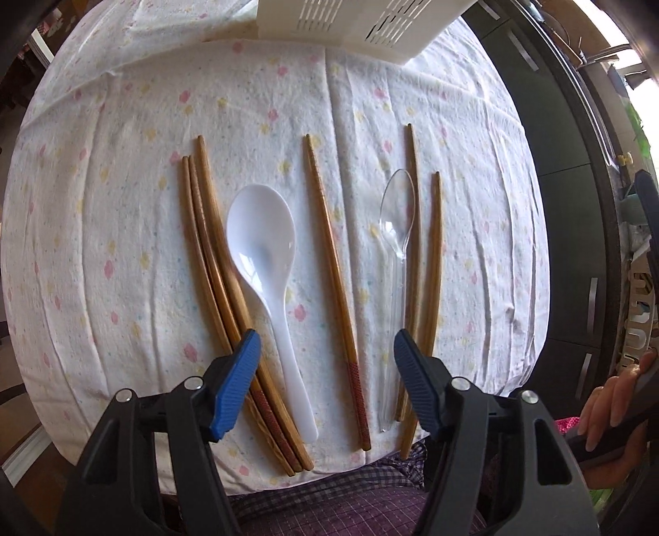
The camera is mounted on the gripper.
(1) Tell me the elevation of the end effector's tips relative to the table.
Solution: 20 mm
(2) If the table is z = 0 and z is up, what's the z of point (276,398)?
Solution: 0 mm
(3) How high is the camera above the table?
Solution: 145 mm
